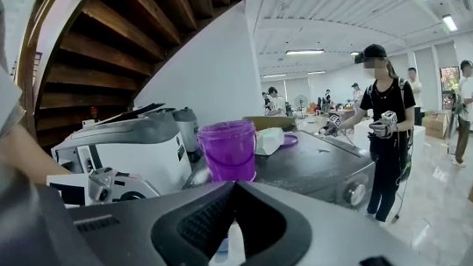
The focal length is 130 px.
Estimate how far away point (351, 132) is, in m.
3.279
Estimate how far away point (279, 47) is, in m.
3.456
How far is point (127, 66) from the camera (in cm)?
107.6
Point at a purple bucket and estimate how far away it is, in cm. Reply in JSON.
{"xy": [227, 144], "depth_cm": 31.3}
